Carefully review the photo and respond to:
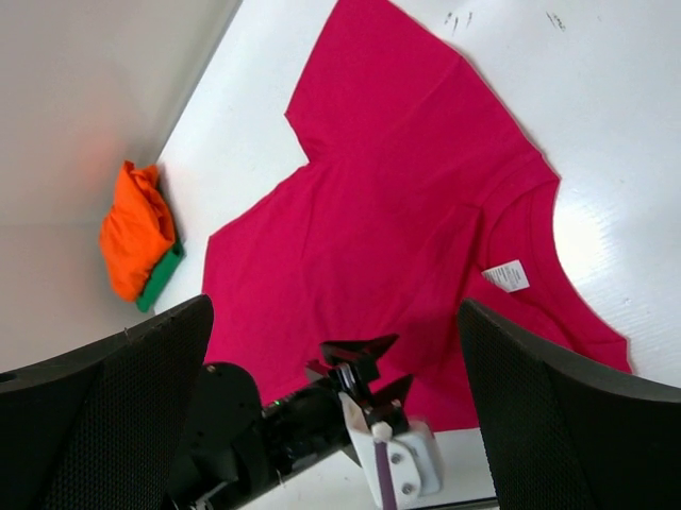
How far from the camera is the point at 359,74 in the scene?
0.464 meters

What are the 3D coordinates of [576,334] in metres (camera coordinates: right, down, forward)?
(0.180, 0.066, 0.330)

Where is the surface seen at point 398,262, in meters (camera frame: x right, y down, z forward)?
(0.051, 0.012, 0.438)

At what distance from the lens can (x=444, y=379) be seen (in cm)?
41.2

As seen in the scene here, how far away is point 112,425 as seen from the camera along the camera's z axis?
88 mm

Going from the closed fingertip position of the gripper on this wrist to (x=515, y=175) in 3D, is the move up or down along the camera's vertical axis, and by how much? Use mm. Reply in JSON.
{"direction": "up", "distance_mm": 84}

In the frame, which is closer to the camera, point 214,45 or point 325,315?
point 325,315

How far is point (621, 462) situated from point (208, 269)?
71.5cm

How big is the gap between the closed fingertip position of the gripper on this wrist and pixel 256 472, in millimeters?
184

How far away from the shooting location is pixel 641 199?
29.9cm

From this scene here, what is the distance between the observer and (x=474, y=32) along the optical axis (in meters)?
0.374

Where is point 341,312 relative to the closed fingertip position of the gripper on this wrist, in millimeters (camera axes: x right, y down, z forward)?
(-5, 55, 356)

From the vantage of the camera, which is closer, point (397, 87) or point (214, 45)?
point (397, 87)

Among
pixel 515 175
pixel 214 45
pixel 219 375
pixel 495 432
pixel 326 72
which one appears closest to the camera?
pixel 495 432

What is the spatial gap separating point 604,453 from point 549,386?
0.018 metres

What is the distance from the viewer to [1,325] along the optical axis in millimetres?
774

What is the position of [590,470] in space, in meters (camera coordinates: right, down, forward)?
(0.039, 0.035, 0.067)

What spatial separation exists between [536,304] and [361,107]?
27.6 centimetres

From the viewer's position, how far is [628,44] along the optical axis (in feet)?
0.975

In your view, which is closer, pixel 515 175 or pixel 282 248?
pixel 515 175

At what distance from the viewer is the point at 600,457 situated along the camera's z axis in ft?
0.209

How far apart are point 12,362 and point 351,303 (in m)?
0.691

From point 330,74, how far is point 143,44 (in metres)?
0.344

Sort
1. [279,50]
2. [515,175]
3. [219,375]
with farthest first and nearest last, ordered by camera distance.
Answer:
[279,50] > [515,175] > [219,375]

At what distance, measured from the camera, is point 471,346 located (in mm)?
131

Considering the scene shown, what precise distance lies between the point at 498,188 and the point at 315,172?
0.237 meters

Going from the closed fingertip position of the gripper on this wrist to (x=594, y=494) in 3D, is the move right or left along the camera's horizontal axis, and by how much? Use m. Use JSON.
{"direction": "right", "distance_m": 0.047}
